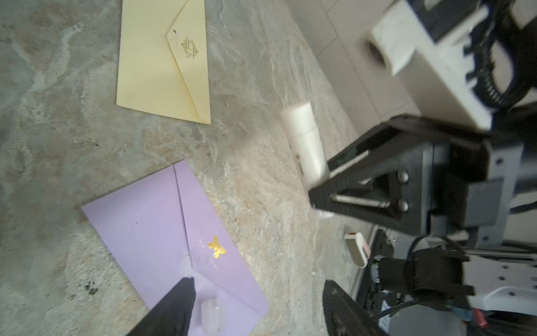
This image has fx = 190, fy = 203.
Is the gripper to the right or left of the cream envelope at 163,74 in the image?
right
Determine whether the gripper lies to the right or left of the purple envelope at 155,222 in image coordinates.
right
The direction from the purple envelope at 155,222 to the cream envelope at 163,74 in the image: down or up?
up
